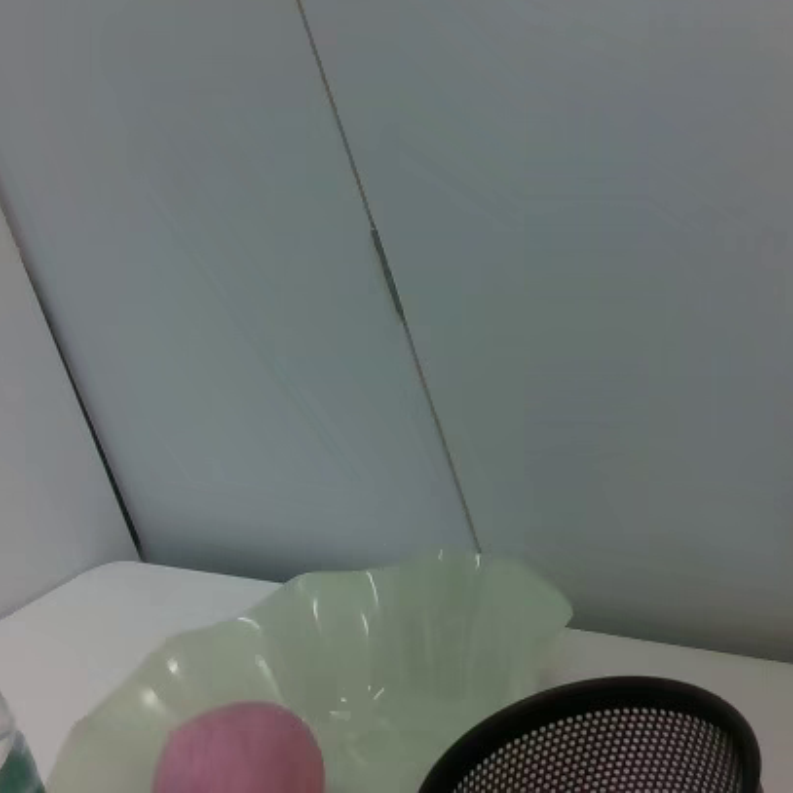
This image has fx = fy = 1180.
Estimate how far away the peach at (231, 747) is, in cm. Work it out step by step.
Real size ≈ 5.9 cm
Edges: (164, 747), (318, 747)
Size in the image = 318 − 164 = 154 px
Distance from the camera = focal length × real size / size in the image = 1180 × 5.9 / 154 = 45.2 cm
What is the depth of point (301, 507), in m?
0.733
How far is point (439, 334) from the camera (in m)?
0.580
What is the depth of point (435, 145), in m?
0.533
